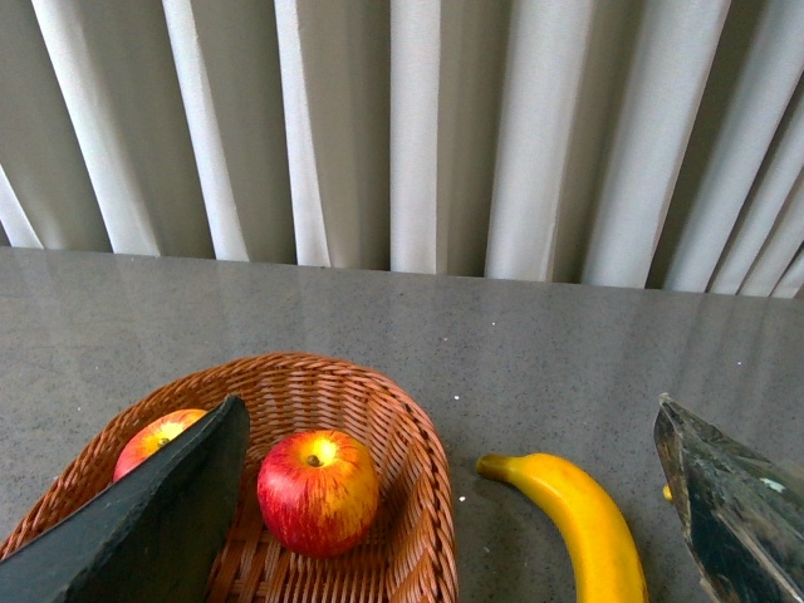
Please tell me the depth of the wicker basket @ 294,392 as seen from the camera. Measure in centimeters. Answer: 40.5 centimeters
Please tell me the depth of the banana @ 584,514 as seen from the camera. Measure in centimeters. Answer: 32.7 centimeters
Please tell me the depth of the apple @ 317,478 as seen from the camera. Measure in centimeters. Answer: 28.7 centimeters
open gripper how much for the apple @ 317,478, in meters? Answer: 0.072 meters
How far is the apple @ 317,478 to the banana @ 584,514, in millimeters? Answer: 178 millimeters
